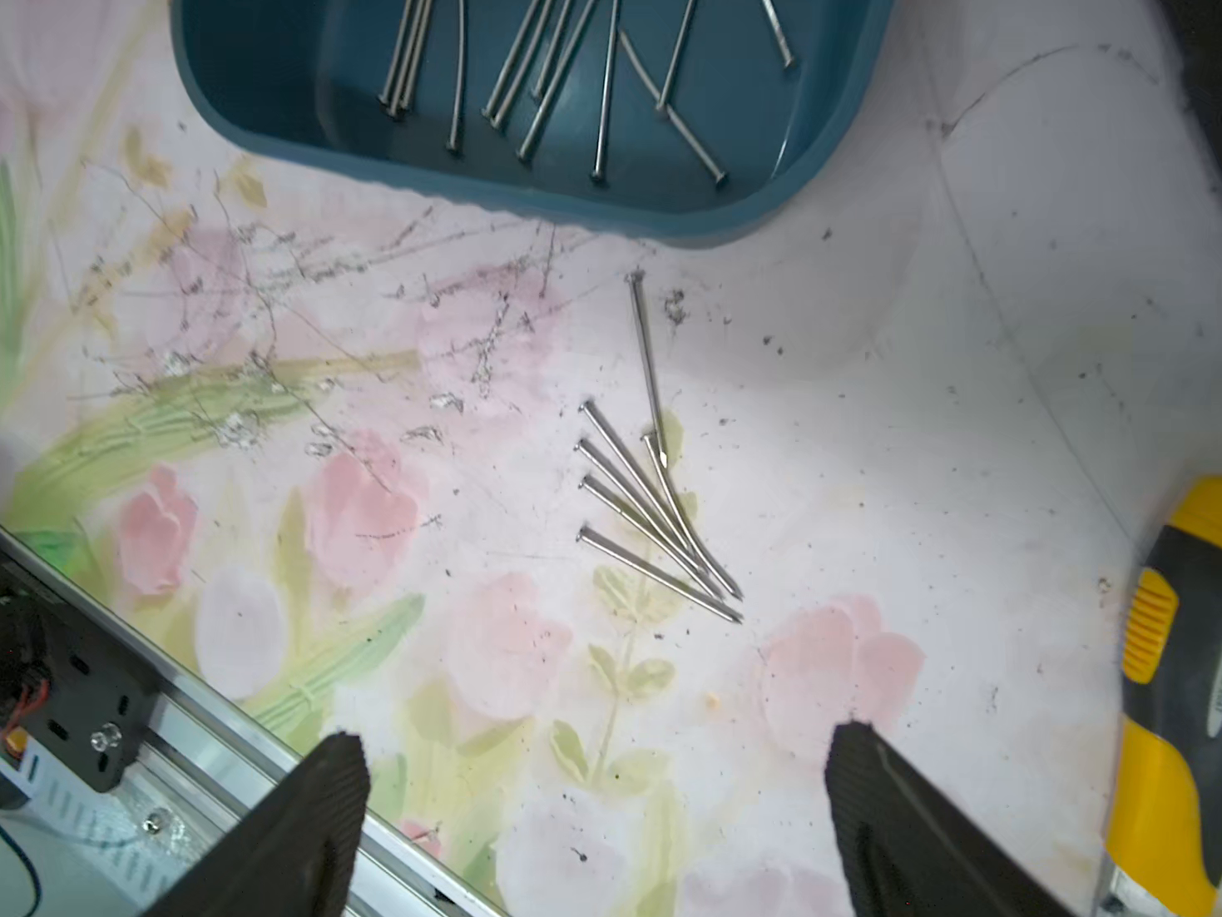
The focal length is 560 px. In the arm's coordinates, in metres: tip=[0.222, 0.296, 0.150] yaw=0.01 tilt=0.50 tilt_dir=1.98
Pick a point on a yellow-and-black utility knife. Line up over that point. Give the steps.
Yellow-and-black utility knife: at (1191, 669)
Going straight down, the gripper lands at: (666, 567)
Error right in the image: about 0.167 m
Error up in the image: about -0.016 m
Image right, in the arm's axes = (cos(yaw), sin(yaw)) = (cos(0.01), sin(0.01)) = (1.000, 0.010)
Image up, in the arm's axes = (-sin(yaw), cos(yaw)) = (-0.010, 1.000)
Move = error right * image right + error up * image up = 0.167 * (1.000, 0.010) + (-0.016) * (-0.010, 1.000) = (0.167, -0.014) m
New position = tip + move = (0.222, 0.296) + (0.167, -0.014) = (0.389, 0.282) m
Distance to move = sqrt(0.167^2 + (-0.014)^2) = 0.168 m
Already lined up (within 0.02 m)? 0.168 >= 0.02, so no
